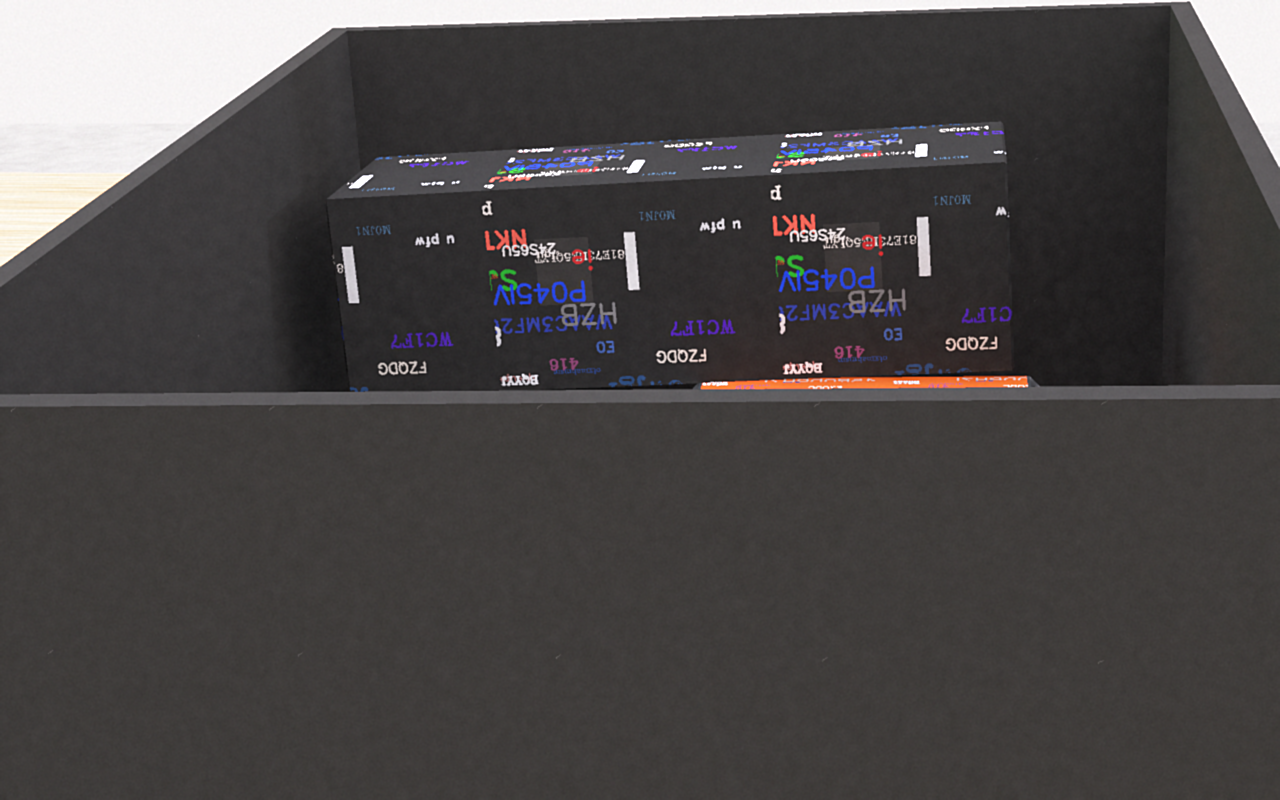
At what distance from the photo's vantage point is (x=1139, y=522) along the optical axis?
1.359ft

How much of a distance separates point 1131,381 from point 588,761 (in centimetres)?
41.9

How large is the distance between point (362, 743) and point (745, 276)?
0.930ft

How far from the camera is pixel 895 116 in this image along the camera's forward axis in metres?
0.792

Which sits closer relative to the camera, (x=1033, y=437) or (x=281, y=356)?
(x=1033, y=437)

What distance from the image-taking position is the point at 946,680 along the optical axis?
1.411ft

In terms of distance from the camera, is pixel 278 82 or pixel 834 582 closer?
pixel 834 582

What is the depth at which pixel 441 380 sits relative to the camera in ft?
2.372

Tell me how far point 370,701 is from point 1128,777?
0.147 metres

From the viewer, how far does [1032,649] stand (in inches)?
16.76

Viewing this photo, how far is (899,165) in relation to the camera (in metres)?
0.686

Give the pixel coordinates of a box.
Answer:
(677, 261)

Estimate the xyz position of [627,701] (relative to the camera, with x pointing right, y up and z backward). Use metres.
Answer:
(-0.002, -0.058, -0.441)

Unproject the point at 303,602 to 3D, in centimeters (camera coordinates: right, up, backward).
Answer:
(-6.5, -3.9, -44.3)

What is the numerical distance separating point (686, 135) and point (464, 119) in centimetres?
8.0

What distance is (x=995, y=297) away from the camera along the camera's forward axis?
691mm

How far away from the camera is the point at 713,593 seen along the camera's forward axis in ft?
1.412

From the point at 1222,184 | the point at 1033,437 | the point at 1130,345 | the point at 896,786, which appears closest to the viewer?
the point at 1033,437
